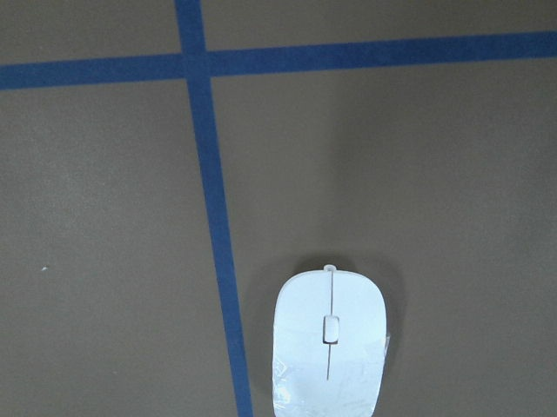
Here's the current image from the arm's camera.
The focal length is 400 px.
Q1. is the spot at <184, 257> behind the spot at <446, 89> depth-wise
A1. Yes

Q2. Less than 300 mm between the lens and the spot at <540, 312>?
A2. Yes

Q3. Compute the depth of the spot at <353, 268> in camera coordinates.
A3. 218 mm

Q4. Tell me the distance between the camera and the spot at <161, 312>.
A4. 230 mm

Q5. what is distance of the spot at <27, 174> to the camera
A5. 194 mm

Q6. is the spot at <17, 287> closer than 130 mm to the camera
A6. No

